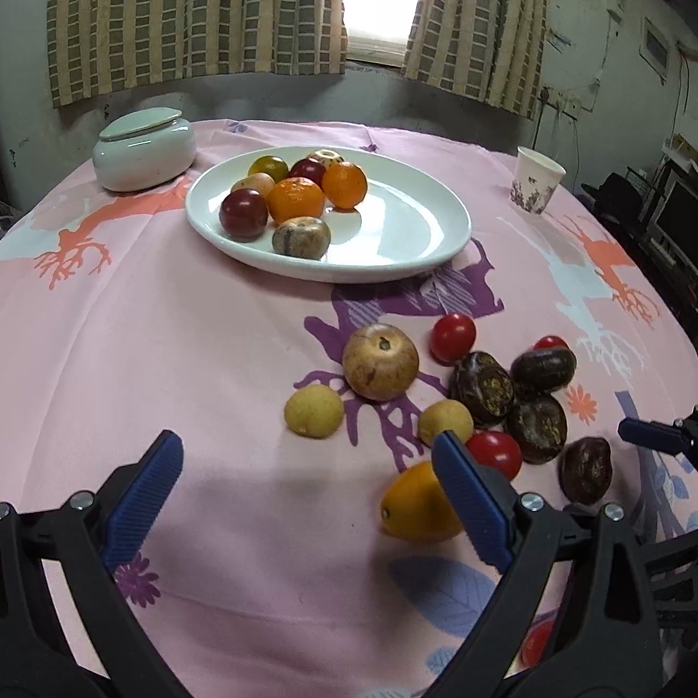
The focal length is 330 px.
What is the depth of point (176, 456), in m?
0.108
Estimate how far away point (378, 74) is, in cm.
74.2
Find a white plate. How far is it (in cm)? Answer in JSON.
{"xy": [412, 224], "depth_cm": 28.7}
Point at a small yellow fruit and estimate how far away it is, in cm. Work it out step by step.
Location: (313, 413)
Endpoints: (283, 411), (343, 411)
Size in the image = 343 - 283 = 60 px
Actual size ≈ 2.8 cm
Distance = focal length * actual size / size in the image = 330 * 2.8 / 60 = 15.4 cm
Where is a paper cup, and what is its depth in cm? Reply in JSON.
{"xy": [537, 173], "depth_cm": 29.7}
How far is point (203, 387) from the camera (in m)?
0.174
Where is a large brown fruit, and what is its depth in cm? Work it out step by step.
Location: (379, 357)
Endpoints: (363, 327), (397, 396)
Size in the image = sqrt((397 - 363)^2 + (396 - 327)^2) = 77 px
Actual size ≈ 3.9 cm
Distance = focal length * actual size / size in the image = 330 * 3.9 / 77 = 16.7 cm
